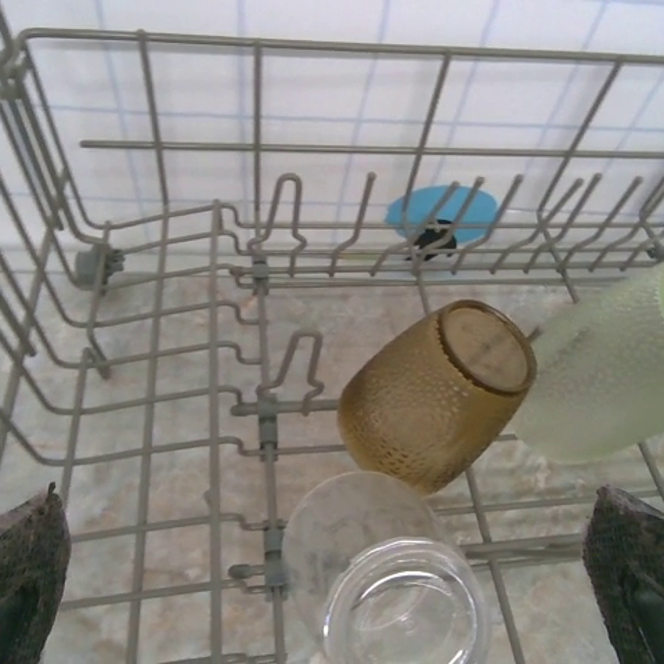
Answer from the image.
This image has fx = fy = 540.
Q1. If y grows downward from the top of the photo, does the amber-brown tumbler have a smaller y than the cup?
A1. yes

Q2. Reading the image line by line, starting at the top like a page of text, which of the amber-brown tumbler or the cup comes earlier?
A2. the amber-brown tumbler

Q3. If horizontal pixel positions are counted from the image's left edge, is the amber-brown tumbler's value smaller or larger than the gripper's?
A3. larger

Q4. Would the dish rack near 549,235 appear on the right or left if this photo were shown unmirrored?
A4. right

